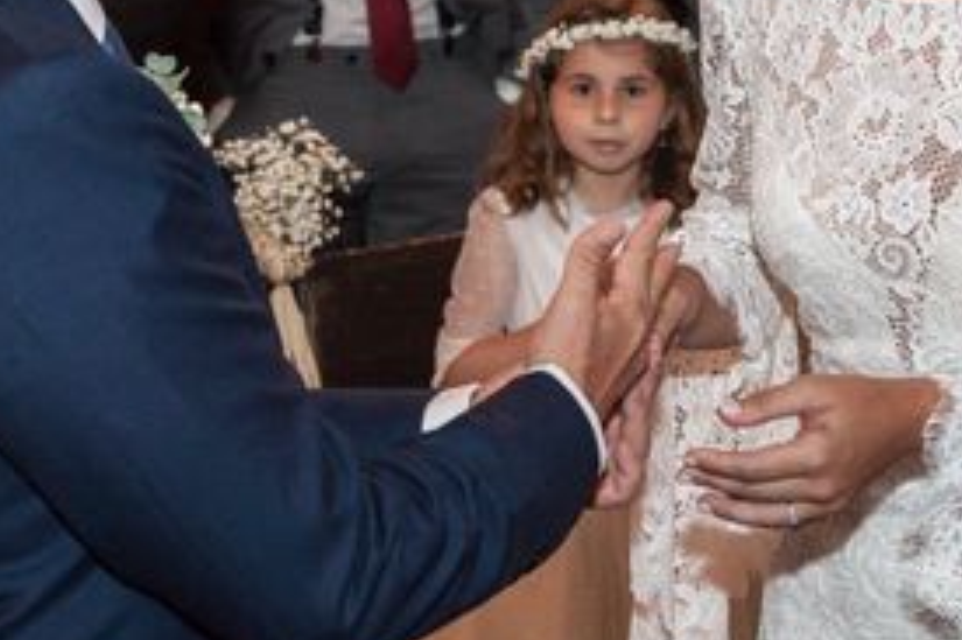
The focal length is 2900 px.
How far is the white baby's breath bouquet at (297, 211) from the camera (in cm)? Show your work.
Opposite edges: (234, 137), (293, 283)
Actual span ≈ 24.0 cm
Span in the image = √((293 − 234)² + (283 − 137)²) = 157 px
Distance = focal length × actual span / span in the image = 2900 × 24.0 / 157 = 443.3 cm
